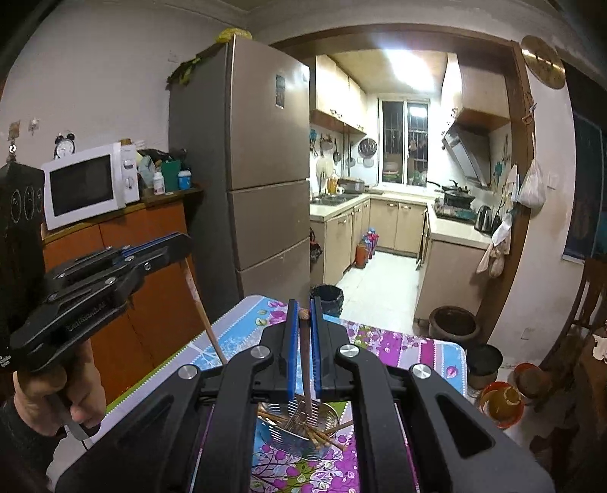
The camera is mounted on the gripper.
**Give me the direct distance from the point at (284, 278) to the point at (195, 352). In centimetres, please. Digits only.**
74

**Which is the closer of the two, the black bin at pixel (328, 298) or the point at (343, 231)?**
black bin at pixel (328, 298)

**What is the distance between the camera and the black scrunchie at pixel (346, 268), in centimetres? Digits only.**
Not in frame

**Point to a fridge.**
(262, 182)

